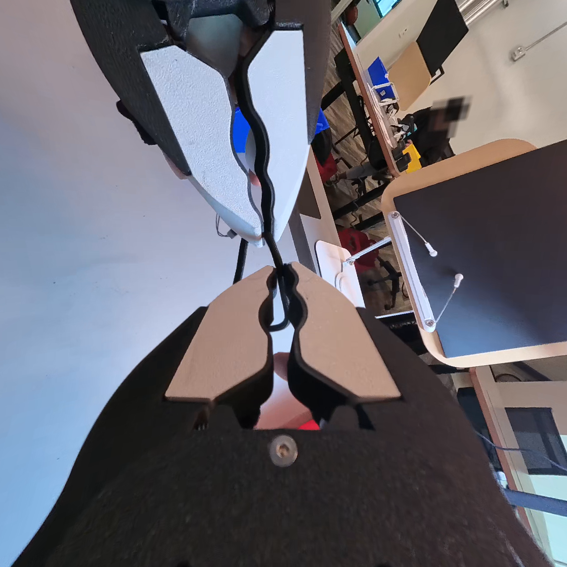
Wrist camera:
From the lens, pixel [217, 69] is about 4 inches away.
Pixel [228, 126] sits 4 inches from the camera.
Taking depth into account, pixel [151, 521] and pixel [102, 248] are 10 inches apart.
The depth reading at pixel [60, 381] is 7 inches.
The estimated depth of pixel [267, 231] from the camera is 5 inches.
